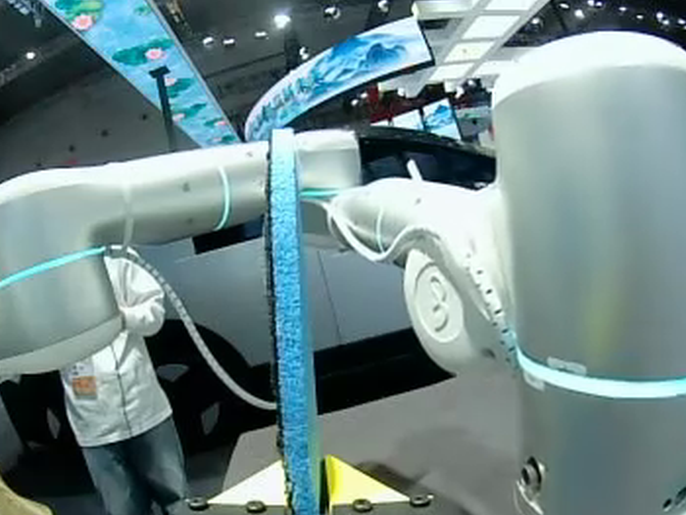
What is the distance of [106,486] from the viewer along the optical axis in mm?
1130

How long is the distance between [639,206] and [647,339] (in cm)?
3.7

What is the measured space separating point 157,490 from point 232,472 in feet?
2.435

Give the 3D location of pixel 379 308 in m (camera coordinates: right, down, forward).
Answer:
(0.235, 0.325, 2.675)

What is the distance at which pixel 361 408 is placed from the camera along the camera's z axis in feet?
3.131

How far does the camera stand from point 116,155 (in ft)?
18.815

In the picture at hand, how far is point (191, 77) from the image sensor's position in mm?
6072

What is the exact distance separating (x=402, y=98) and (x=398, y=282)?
499.8cm

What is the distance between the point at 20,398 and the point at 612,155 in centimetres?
390.5

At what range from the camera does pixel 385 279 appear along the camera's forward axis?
8.723 feet

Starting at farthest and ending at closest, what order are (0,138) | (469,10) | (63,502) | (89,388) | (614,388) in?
1. (469,10)
2. (0,138)
3. (63,502)
4. (89,388)
5. (614,388)

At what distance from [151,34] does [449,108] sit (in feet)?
16.368

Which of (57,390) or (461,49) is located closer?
(57,390)

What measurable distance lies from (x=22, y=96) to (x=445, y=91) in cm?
722.1

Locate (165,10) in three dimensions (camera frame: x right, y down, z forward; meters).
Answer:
(-2.512, -3.808, 5.039)

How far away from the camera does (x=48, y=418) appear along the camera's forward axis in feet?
8.703

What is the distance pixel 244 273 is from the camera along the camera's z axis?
8.487 feet

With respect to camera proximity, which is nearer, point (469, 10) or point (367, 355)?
point (367, 355)

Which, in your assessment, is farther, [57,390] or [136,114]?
[136,114]

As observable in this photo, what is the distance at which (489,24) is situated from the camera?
6.666 metres

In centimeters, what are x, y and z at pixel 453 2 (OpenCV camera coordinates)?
(203.1, -459.7, 626.1)

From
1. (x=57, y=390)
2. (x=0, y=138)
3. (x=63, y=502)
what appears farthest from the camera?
(x=0, y=138)

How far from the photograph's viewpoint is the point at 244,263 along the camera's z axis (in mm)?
2583
